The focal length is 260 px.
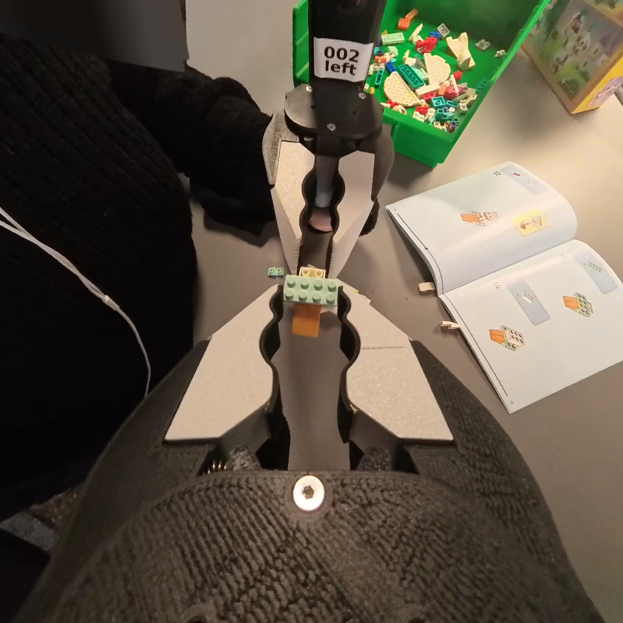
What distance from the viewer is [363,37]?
0.540 ft

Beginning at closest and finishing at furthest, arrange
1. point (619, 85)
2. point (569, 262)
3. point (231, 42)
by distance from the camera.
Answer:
1. point (569, 262)
2. point (619, 85)
3. point (231, 42)

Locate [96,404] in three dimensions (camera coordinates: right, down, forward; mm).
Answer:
(-168, 73, 204)

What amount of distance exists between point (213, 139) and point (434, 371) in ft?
1.030

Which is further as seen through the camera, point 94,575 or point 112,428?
point 112,428

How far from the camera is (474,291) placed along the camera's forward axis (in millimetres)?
273

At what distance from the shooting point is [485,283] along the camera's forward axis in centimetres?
27.6

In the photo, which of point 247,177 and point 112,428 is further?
point 247,177

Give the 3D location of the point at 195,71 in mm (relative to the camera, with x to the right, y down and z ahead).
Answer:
(-125, -260, 282)

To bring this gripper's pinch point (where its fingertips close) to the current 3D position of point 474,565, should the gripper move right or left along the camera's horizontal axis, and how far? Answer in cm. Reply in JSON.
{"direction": "right", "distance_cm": 2.6}

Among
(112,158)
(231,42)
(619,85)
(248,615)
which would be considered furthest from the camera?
(231,42)

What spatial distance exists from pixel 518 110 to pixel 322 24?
1.132 feet

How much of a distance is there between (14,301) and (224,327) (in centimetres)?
13.2

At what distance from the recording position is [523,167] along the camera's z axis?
32.3 cm

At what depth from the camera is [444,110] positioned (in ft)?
1.143

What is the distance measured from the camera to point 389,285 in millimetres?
283

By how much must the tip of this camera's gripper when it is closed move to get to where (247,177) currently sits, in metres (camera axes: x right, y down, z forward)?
(-0.068, -0.129, 0.125)

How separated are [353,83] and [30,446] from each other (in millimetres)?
345

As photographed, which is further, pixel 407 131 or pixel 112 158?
pixel 407 131

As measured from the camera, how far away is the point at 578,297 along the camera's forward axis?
0.265 m

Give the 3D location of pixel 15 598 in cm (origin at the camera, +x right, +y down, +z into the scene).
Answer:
(-30.7, 29.8, 27.1)

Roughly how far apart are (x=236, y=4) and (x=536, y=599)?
69.8 cm

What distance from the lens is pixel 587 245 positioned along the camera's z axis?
0.923 feet

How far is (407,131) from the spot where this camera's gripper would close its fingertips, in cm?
25.5

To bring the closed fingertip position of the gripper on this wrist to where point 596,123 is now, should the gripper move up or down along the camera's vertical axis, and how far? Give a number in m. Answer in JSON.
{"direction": "up", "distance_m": 0.231}

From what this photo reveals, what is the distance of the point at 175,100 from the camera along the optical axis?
0.896ft

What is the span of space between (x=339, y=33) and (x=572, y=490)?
0.390 m
